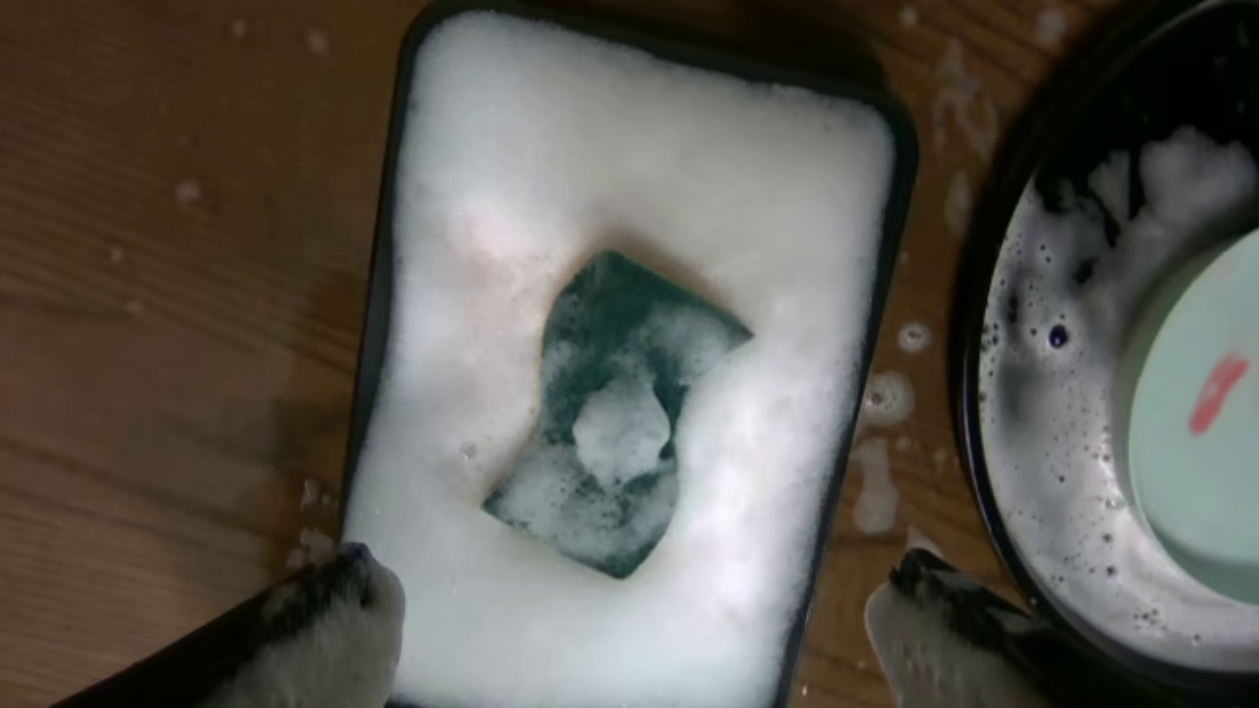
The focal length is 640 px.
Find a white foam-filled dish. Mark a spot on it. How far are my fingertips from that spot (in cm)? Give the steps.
Where the fingertips would meet: pixel (630, 581), depth ≈ 9.5 cm
White foam-filled dish: pixel (587, 148), depth ≈ 23.2 cm
Ahead = object depth - fingertip depth = 23.2 - 9.5 = 13.7 cm
Right of the fingertips ≈ -1.7 cm
Down from the fingertips ≈ -10.9 cm
Straight-line distance = √(ahead² + right² + down²) = √(13.7² + (-1.7)² + (-10.9)²) = 17.6 cm
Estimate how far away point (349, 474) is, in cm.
24.2
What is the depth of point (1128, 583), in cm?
30.6
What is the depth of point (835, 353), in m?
0.244
